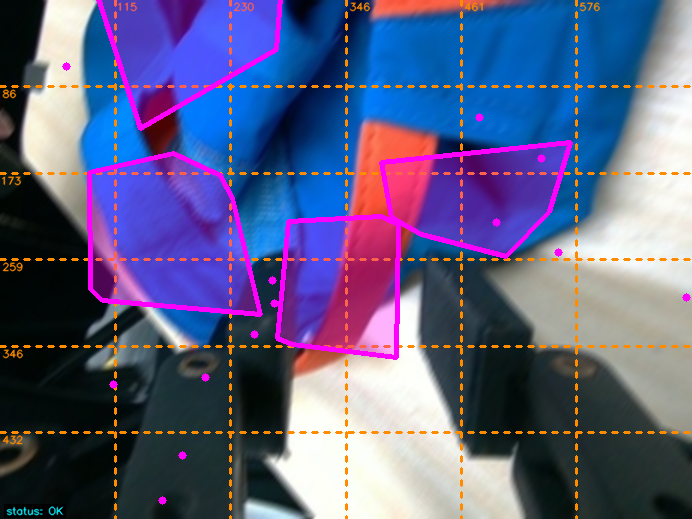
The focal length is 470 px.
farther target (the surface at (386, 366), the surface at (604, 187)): the surface at (386, 366)
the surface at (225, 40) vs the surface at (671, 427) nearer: the surface at (671, 427)
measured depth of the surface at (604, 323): 9.8 cm
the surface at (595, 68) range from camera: 8.5 cm
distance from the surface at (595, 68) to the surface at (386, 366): 8.5 cm
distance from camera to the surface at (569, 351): 7.2 cm
